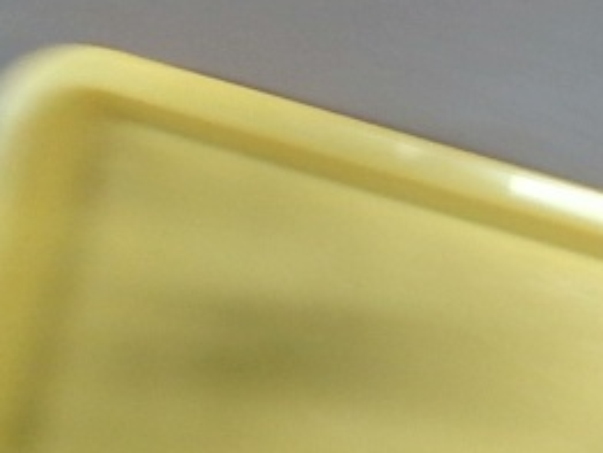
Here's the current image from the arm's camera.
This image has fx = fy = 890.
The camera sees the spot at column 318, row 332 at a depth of 33.1 centimetres.
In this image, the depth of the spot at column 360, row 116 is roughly 32.1 centimetres.
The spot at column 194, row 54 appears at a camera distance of 33.0 centimetres.
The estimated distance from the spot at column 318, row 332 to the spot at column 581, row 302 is 9.6 centimetres.
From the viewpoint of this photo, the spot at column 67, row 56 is 31.1 centimetres away.
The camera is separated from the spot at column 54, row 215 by 34.2 centimetres.
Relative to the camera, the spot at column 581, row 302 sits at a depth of 31.4 centimetres.
